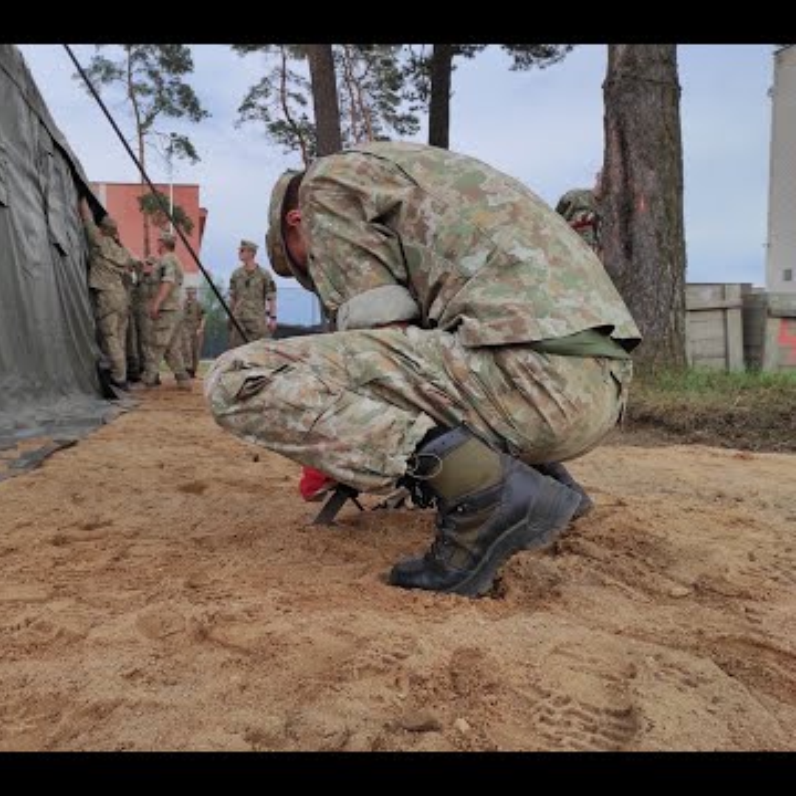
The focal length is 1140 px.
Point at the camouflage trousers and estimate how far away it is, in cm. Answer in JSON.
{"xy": [405, 399], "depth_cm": 172.6}
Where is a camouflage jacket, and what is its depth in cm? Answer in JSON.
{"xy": [449, 248], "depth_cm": 174.8}
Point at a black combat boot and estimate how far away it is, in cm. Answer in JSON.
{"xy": [480, 514], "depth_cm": 162.6}
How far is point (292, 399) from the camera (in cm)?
171.5
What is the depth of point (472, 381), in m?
1.715
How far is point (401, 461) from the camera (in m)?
1.653
